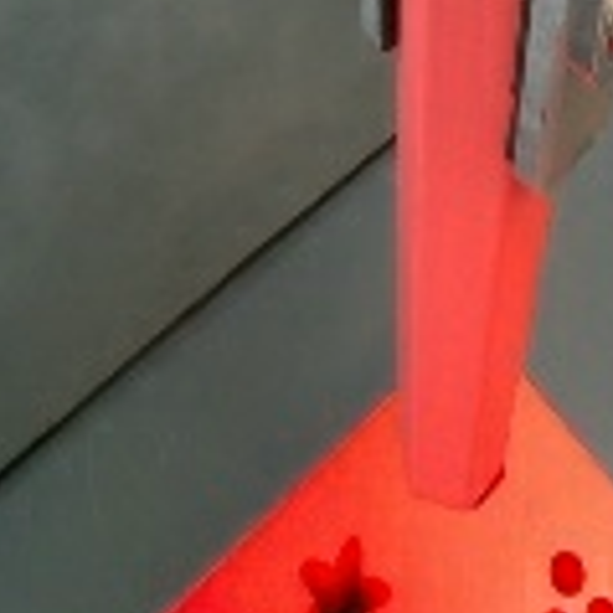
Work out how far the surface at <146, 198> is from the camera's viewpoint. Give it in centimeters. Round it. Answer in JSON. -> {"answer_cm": 45}
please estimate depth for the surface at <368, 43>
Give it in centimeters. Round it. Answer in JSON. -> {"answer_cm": 49}
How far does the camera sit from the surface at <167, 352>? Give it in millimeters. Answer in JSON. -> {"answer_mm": 457}
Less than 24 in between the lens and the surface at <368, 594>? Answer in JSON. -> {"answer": true}
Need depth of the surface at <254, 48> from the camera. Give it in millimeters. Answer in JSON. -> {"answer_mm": 462}
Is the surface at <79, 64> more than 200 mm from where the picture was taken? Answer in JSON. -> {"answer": true}
